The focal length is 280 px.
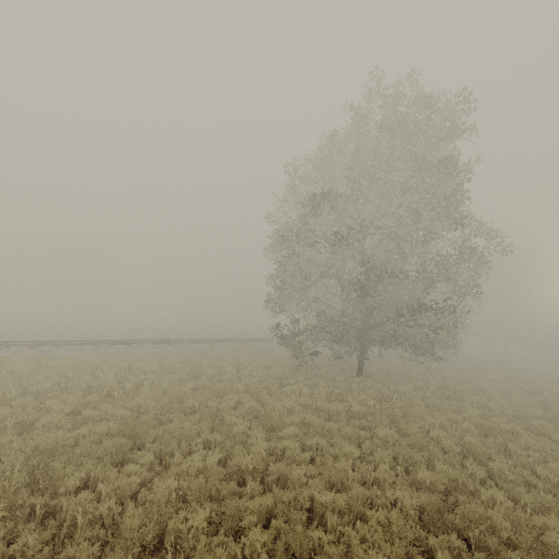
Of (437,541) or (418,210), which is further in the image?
(418,210)

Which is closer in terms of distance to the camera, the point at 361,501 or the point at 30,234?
the point at 361,501

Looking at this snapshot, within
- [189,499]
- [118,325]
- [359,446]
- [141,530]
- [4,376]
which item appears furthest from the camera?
[118,325]

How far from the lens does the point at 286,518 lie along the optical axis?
5.43m

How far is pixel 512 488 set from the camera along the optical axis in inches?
282

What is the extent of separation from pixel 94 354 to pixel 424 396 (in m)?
20.3

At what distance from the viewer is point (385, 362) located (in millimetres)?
24906

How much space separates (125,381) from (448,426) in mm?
14008

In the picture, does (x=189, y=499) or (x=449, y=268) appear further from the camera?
(x=449, y=268)

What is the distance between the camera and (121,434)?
721 centimetres

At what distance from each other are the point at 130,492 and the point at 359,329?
1515 cm

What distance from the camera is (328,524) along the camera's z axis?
530 cm

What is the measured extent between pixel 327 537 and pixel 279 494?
1.50 metres

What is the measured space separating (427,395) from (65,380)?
695 inches

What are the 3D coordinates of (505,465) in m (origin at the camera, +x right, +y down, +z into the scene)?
(6.18, 5.08, 7.64)

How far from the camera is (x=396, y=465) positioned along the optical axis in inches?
327

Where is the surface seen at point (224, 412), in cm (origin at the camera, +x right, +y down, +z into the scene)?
(-191, 459, 963)

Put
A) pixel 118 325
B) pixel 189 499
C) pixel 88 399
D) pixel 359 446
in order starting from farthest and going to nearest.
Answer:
pixel 118 325, pixel 88 399, pixel 359 446, pixel 189 499

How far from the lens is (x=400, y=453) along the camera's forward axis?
7938mm

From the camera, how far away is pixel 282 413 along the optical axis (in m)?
10.7
